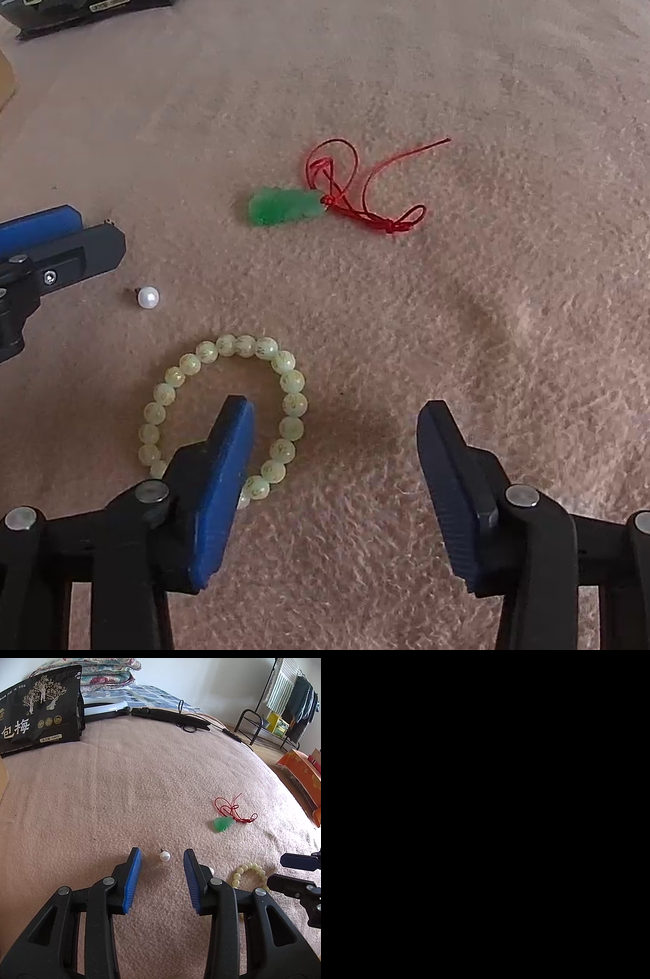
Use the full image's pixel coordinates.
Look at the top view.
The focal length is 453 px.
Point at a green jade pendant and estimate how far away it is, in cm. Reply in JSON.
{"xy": [284, 205], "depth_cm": 17.5}
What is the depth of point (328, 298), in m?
0.16
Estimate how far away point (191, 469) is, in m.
0.08
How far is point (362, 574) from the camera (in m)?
0.11
